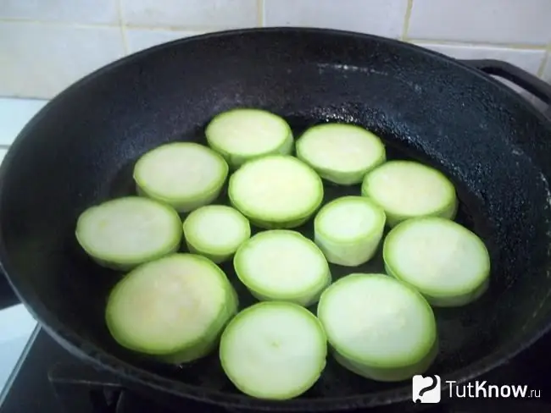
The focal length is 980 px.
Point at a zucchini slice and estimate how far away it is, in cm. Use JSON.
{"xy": [171, 308], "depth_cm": 50.2}
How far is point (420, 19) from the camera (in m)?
0.597
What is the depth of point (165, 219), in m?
0.553
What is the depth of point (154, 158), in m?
0.589
